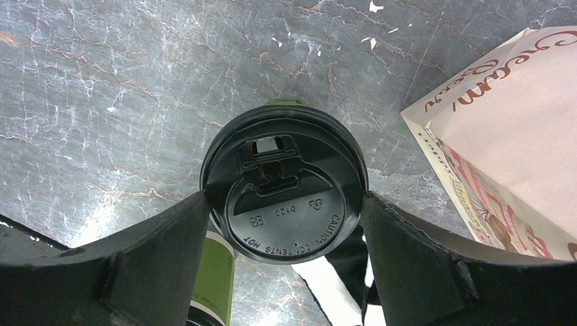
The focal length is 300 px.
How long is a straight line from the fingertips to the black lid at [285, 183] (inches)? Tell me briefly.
My estimate: 0.5 in.
